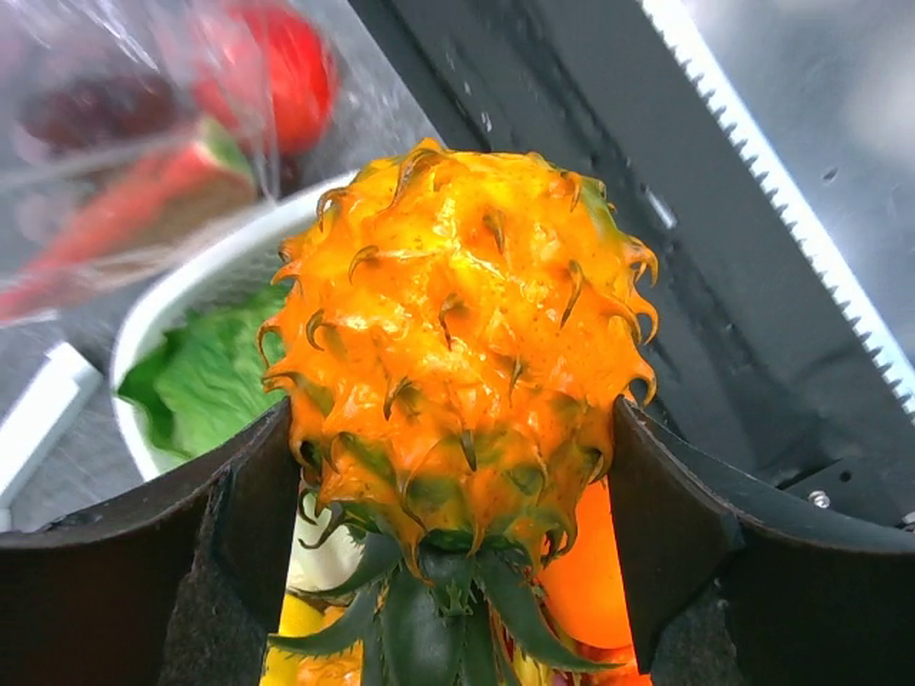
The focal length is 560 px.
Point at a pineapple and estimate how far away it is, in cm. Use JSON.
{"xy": [459, 327], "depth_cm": 11.4}
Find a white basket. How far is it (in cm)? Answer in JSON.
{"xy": [233, 267], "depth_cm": 28.9}
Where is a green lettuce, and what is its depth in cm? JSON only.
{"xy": [195, 386], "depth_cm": 28.0}
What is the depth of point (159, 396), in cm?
28.6
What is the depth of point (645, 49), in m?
0.31
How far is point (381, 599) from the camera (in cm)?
12.9
